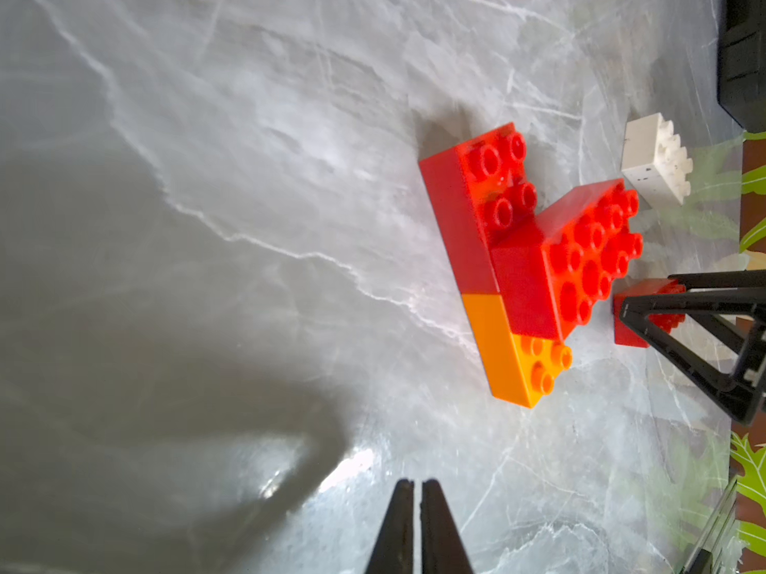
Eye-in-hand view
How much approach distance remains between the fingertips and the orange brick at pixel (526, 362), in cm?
4.8 centimeters.
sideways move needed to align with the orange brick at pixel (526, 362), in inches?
Right by 1.7 inches.
